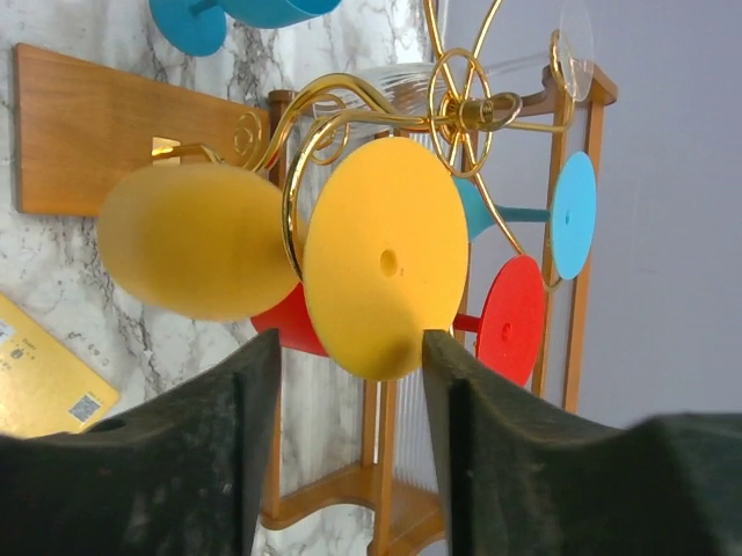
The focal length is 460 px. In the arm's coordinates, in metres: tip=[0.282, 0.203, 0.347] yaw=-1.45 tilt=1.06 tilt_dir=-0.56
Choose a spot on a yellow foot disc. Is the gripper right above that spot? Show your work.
Yellow foot disc: pixel (387, 243)
Going straight down, the gripper lands at: (352, 336)
Offset right in the picture: about 0.002 m
Offset up in the picture: about 0.030 m
Picture right, in the arm's axes = (cos(yaw), sin(yaw)) = (cos(-1.45), sin(-1.45)) = (0.121, -0.993)
Picture up, in the arm's axes = (-sin(yaw), cos(yaw)) = (0.993, 0.121)
Move = offset right * picture right + offset up * picture up = 0.002 * (0.121, -0.993) + 0.030 * (0.993, 0.121) = (0.030, 0.002) m
Target = tip + move = (0.282, 0.203) + (0.030, 0.002) = (0.312, 0.205) m
Distance to move = sqrt(0.030^2 + 0.002^2) = 0.030 m
Lined up (within 0.02 m)? 0.030 >= 0.02, so no
